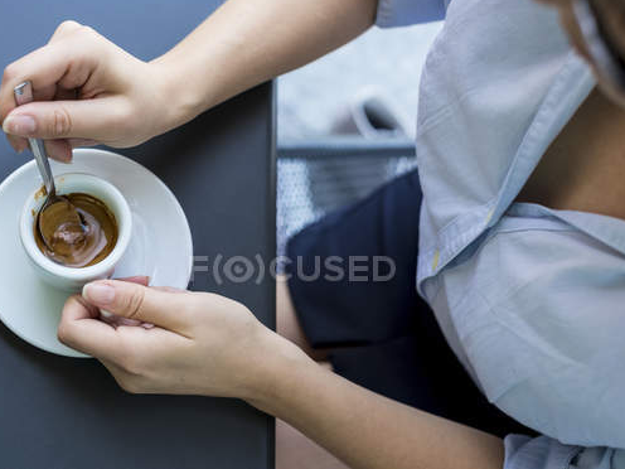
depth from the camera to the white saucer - 19.6 in.
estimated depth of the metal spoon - 18.9 in.
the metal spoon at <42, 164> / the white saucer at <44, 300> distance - 3.1 in.
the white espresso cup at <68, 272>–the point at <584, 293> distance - 11.1 in.
